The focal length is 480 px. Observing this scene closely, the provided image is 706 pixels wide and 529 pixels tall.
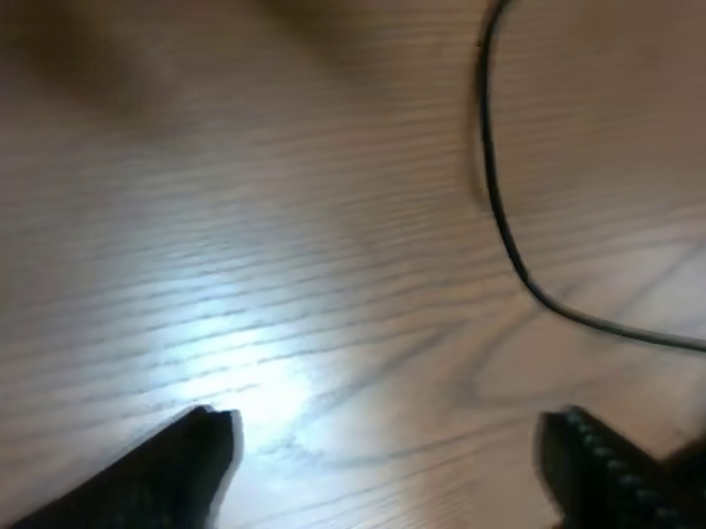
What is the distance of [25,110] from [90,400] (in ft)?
0.33

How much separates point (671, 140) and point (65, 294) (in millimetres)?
289

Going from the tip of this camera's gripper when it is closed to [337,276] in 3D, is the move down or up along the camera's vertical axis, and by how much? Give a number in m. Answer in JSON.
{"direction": "up", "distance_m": 0.029}

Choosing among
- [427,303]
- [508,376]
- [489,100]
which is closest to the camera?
[489,100]

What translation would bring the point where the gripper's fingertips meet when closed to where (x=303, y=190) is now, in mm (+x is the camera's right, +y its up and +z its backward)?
(-25, 62, -86)

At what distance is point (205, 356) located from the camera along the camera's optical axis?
19.0cm

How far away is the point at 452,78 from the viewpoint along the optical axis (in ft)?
0.61

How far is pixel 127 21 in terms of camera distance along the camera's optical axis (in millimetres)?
144

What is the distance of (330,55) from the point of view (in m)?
0.17

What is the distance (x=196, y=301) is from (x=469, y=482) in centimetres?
19.9

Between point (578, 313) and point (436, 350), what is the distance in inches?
3.71

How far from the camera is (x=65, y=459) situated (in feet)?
0.60

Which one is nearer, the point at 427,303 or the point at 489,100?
the point at 489,100

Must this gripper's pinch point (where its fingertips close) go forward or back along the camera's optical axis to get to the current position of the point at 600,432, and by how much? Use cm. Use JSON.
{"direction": "back", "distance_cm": 1.9}

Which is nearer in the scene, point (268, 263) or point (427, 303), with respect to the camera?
point (268, 263)

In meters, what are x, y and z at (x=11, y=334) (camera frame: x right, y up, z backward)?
(-0.110, -0.023, -0.163)

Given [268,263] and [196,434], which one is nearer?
[196,434]

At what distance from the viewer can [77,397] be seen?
0.18m

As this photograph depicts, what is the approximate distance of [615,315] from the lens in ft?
0.91

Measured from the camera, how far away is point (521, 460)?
0.29 meters

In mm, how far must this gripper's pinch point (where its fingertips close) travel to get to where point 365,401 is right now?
137

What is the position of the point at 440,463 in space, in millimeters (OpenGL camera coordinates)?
(49, -112, -264)

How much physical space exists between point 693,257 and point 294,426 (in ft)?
0.87

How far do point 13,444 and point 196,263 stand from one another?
0.09 m

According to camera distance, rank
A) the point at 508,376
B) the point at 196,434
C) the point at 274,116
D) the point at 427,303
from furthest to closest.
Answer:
the point at 508,376 → the point at 427,303 → the point at 274,116 → the point at 196,434

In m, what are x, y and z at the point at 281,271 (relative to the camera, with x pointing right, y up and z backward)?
(-0.027, -0.003, -0.189)

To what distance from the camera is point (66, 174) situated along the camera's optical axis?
15.2 centimetres
